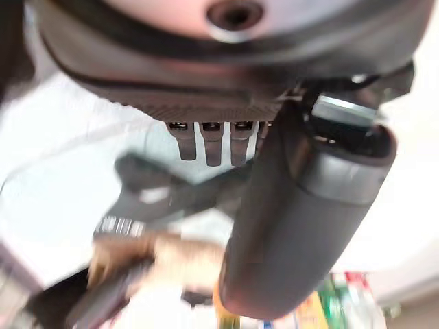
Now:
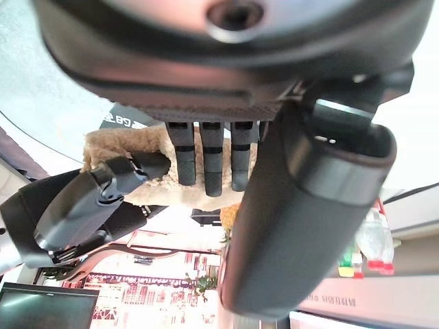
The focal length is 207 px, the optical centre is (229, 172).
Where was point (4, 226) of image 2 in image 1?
out of view
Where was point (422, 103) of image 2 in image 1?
hidden
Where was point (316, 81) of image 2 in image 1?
on the gripper
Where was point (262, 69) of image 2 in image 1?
on the gripper
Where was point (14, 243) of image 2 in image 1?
out of view
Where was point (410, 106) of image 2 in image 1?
hidden
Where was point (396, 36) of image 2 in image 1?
on the gripper
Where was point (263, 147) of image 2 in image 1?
on the gripper
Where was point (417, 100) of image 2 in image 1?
hidden
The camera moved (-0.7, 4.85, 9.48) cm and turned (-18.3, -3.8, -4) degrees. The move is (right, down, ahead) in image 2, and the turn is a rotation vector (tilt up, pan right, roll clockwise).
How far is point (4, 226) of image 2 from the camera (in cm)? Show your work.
In image 1: out of view, so can't triangulate
Depth: about 17.9 cm
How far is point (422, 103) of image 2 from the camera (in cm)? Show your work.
In image 1: hidden, so can't triangulate
Depth: about 34.2 cm
